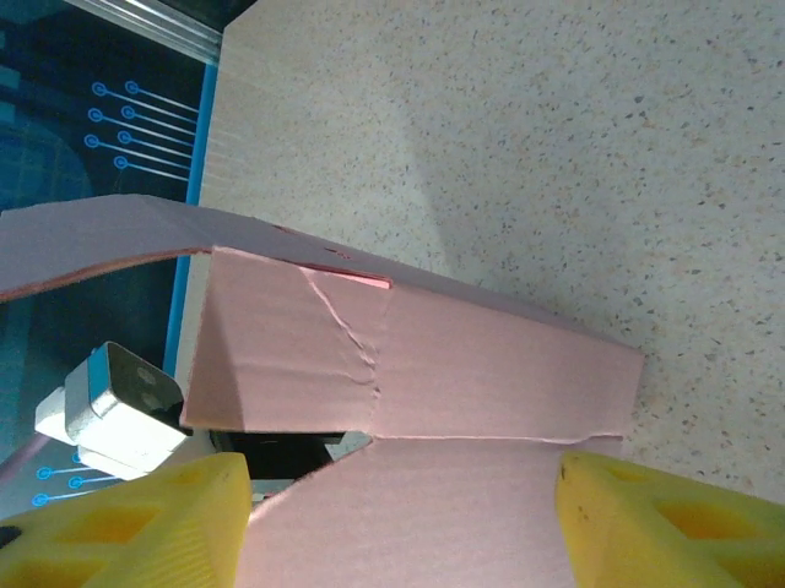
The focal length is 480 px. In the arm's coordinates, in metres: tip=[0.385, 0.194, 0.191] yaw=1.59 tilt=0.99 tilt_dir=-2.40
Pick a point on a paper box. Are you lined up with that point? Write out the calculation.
Paper box: pixel (470, 386)
Going straight down, the gripper lands at: (685, 433)
Error right in the picture ≈ -0.019 m
Error up in the picture ≈ 0.019 m
Picture right, in the arm's axes = (cos(yaw), sin(yaw)) = (cos(1.59), sin(1.59)) = (-0.019, 1.000)
Picture up, in the arm's axes = (-sin(yaw), cos(yaw)) = (-1.000, -0.019)
Move = error right × picture right + error up × picture up = -0.019 × (-0.019, 1.000) + 0.019 × (-1.000, -0.019) = (-0.019, -0.019) m
Goal = tip + move = (0.385, 0.194) + (-0.019, -0.019) = (0.366, 0.175) m
Length of the move = √((-0.019)² + (-0.019)²) = 0.027 m
Lined up (within 0.02 m)? 0.027 ≥ 0.02, so no
